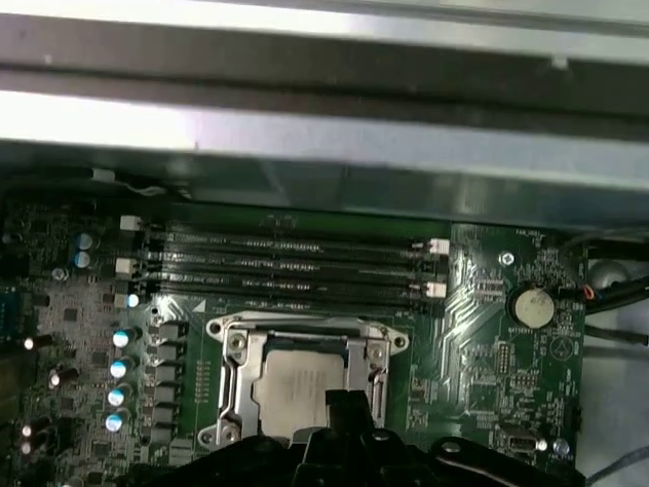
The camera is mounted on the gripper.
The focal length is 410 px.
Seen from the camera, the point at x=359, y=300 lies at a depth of 206 mm.
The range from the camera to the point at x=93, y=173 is 161 mm.
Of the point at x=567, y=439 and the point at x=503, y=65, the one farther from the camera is the point at x=567, y=439.
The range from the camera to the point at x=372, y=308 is 207 mm.
